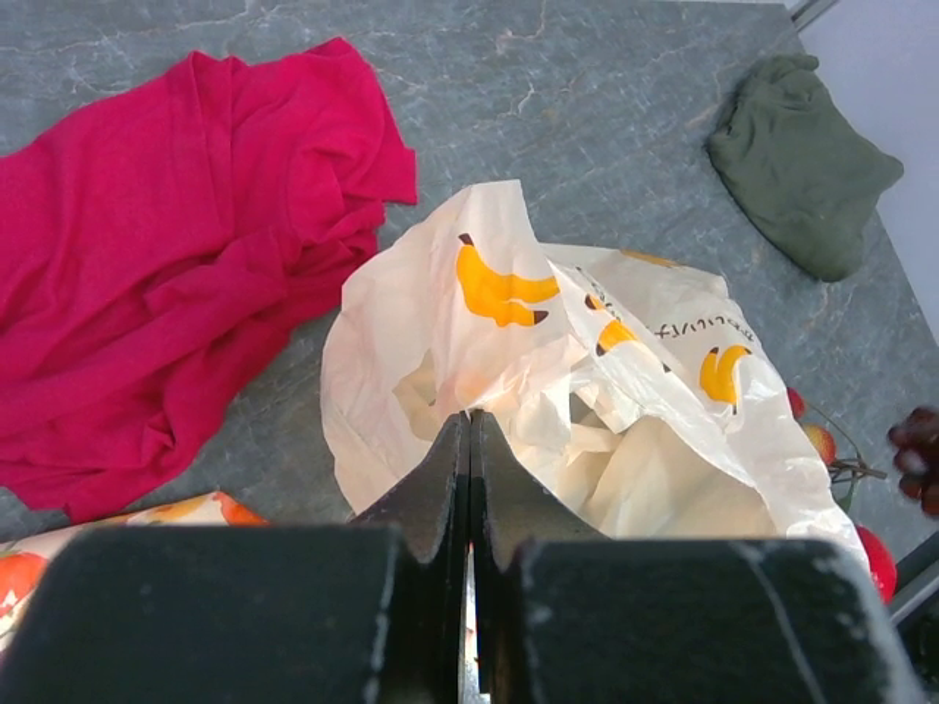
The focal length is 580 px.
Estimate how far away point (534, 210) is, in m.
0.54
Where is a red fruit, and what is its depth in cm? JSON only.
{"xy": [882, 563], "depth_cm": 48.0}
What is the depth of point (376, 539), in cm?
3.5
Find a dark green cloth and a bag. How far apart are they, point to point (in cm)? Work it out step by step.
Dark green cloth: at (790, 160), depth ≈ 66.9 cm
Bag: at (477, 314), depth ≈ 17.6 cm
Offset in the image plane ≈ 42.5 cm
Depth offset = 66.9 - 17.6 = 49.3 cm
Distance = √(offset in the image plane² + depth offset²) = √(42.5² + 49.3²) = 65.1 cm
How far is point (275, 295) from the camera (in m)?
0.39
